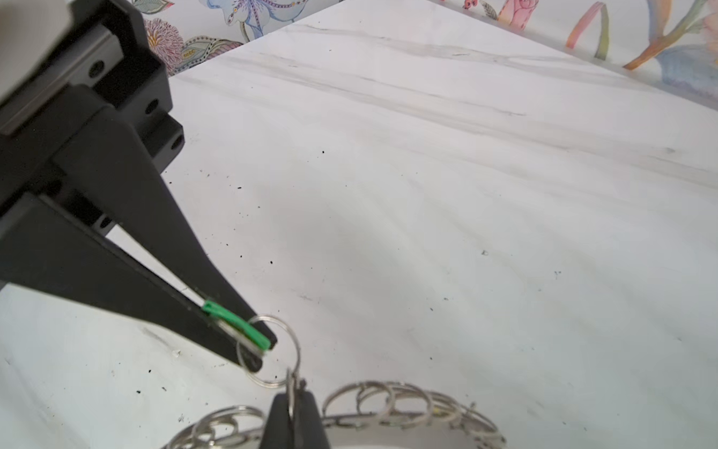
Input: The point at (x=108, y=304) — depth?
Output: approx. 84 millimeters
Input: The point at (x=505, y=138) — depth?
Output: approx. 399 millimeters
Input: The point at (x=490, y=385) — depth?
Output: approx. 256 millimeters
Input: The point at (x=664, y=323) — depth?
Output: approx. 283 millimeters
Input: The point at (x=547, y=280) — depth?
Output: approx. 301 millimeters
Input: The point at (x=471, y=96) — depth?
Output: approx. 446 millimeters
